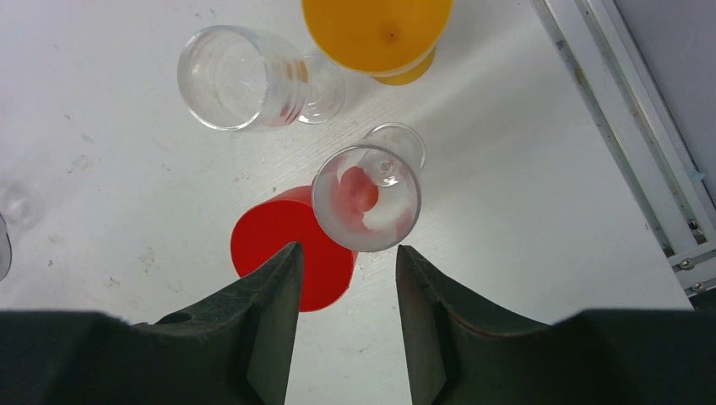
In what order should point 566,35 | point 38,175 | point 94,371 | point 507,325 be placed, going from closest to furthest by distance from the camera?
point 94,371, point 507,325, point 566,35, point 38,175

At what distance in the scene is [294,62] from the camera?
23.2cm

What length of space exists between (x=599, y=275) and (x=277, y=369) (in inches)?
15.43

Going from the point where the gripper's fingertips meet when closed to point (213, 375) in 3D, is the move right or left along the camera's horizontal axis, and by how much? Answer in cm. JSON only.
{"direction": "left", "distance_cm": 1.8}

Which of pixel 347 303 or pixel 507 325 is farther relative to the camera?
pixel 347 303

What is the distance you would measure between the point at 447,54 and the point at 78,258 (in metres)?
0.523

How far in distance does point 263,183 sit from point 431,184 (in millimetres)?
184

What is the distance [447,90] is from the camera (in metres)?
0.357

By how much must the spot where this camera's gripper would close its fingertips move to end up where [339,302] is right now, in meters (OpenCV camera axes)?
(-0.016, 0.101, 0.285)

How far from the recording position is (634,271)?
0.369 meters

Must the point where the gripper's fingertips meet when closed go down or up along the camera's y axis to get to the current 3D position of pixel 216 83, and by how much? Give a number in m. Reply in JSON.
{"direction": "up", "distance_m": 0.088}

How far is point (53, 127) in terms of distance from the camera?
1.445 ft

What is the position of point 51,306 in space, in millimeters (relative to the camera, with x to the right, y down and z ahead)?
(-429, 149, 512)

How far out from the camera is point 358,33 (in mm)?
241

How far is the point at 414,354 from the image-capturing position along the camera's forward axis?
103 millimetres

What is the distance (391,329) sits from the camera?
0.432 metres

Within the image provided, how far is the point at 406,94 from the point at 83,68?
370 mm

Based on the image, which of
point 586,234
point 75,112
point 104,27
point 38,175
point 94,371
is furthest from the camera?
point 38,175

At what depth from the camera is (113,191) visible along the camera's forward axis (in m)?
0.449

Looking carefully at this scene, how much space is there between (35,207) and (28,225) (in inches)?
1.24

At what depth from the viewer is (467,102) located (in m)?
0.357

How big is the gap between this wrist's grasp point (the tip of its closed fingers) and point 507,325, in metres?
0.088

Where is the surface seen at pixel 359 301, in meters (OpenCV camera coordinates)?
(0.005, 0.117, 0.429)

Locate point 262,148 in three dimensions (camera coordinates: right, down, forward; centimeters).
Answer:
(-10.3, -5.9, 40.3)

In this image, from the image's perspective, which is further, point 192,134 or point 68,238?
point 68,238

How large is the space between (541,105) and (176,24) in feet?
1.256

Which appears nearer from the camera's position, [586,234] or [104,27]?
[586,234]
